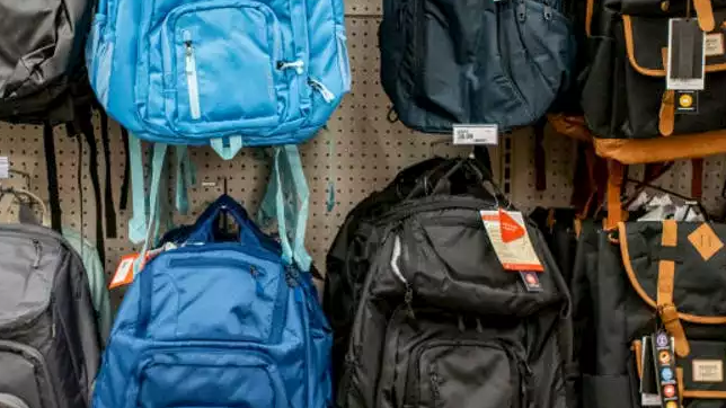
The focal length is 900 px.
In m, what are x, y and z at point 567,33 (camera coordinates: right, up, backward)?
(0.43, 0.36, -1.93)

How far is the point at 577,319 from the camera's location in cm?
200

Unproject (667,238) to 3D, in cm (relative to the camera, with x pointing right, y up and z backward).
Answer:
(64, -7, -198)

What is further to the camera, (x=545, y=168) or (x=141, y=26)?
(x=545, y=168)

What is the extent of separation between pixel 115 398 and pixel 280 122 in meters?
0.64

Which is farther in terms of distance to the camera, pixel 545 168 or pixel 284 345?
pixel 545 168

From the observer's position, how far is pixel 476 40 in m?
1.90

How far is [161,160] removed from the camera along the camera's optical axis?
1.88m

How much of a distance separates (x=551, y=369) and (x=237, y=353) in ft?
2.13

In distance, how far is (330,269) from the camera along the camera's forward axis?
6.91 ft

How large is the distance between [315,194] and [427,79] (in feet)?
1.63

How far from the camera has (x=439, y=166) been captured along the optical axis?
6.79ft

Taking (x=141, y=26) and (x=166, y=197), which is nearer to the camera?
(x=141, y=26)

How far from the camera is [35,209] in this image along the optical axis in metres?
2.12

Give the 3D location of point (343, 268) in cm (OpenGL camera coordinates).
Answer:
(-5, -15, -205)

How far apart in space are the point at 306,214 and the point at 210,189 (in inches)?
12.6

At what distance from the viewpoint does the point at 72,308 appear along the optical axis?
192 cm

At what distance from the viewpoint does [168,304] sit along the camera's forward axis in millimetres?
1787

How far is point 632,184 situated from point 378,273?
0.79 meters

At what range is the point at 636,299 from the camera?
1974 millimetres

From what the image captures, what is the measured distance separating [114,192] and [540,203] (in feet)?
3.51
